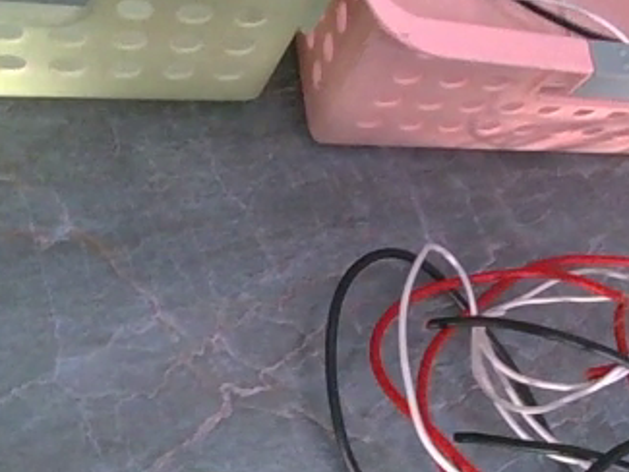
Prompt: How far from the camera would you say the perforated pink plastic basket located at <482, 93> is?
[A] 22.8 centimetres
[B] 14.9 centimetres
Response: A

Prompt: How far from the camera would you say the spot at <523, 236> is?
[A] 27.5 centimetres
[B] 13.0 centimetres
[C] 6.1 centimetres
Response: A

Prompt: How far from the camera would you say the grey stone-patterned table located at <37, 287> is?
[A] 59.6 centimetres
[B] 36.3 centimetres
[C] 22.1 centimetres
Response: C

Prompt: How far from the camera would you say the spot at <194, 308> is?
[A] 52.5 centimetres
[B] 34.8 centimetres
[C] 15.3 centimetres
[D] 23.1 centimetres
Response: D

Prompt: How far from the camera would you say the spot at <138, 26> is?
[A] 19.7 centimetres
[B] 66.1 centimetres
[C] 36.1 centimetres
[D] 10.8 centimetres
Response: A

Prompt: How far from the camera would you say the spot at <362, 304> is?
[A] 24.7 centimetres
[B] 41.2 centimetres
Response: A

